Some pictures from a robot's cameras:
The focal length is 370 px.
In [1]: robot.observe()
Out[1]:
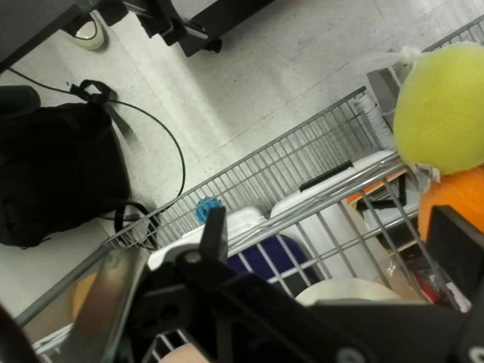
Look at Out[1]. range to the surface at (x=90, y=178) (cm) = 99
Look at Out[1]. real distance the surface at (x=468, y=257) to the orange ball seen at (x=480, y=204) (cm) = 12
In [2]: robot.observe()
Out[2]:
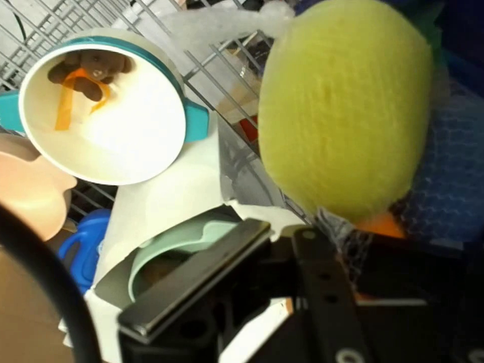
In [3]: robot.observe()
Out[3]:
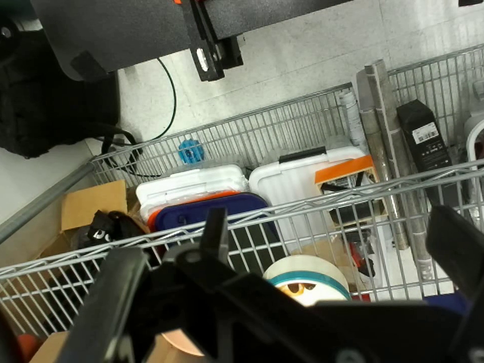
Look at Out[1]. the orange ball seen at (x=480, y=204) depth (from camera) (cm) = 23
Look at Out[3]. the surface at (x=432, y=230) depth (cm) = 15
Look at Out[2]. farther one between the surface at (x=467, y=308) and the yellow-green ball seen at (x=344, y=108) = yellow-green ball seen at (x=344, y=108)
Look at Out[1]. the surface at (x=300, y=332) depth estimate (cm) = 7
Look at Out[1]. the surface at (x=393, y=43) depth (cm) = 90
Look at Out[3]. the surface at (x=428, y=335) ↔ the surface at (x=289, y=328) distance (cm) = 3
